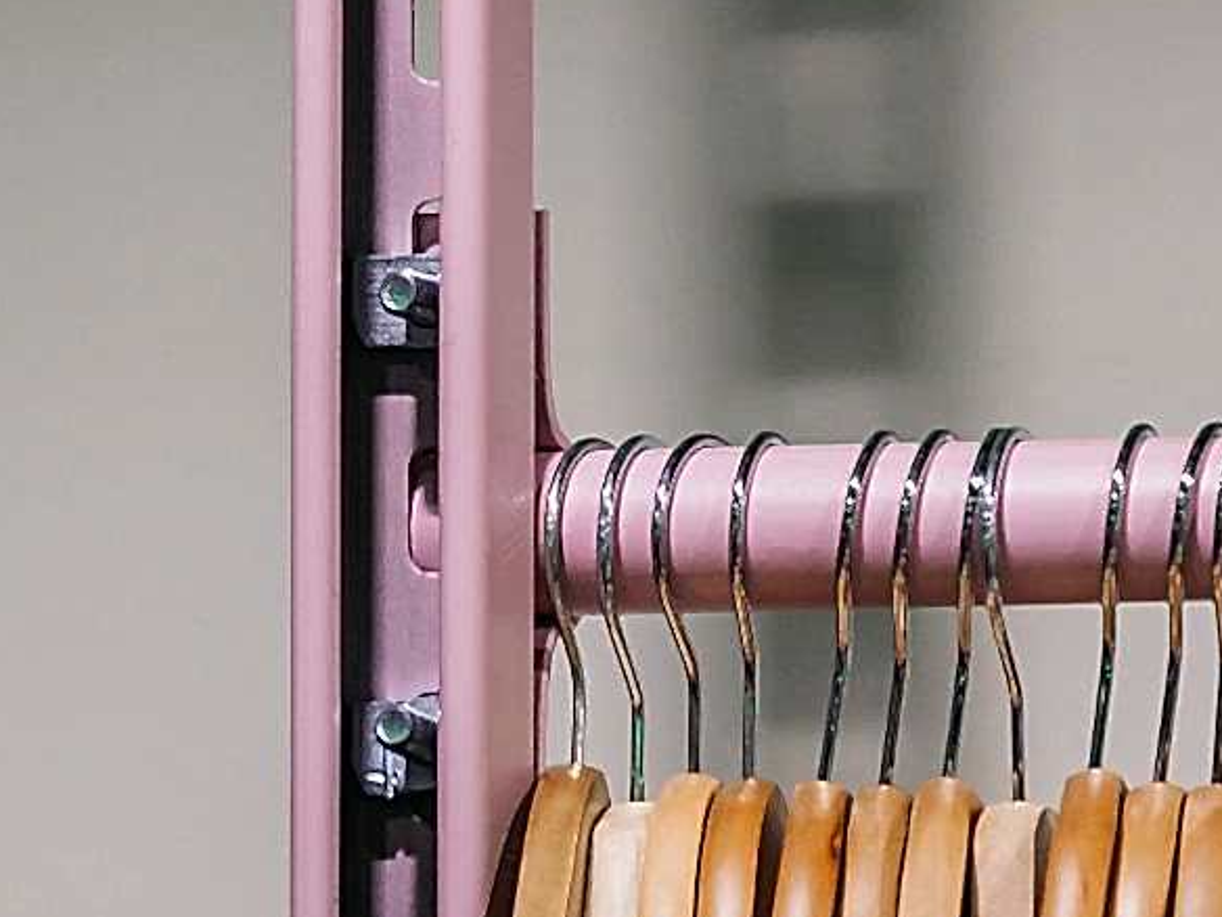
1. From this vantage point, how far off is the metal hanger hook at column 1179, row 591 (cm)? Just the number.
92.4
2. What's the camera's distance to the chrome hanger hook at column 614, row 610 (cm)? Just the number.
94.0
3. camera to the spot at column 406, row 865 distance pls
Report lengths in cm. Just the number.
95.1
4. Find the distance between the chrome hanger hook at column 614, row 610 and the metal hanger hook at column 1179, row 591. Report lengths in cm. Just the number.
10.4
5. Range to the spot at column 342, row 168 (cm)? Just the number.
94.4
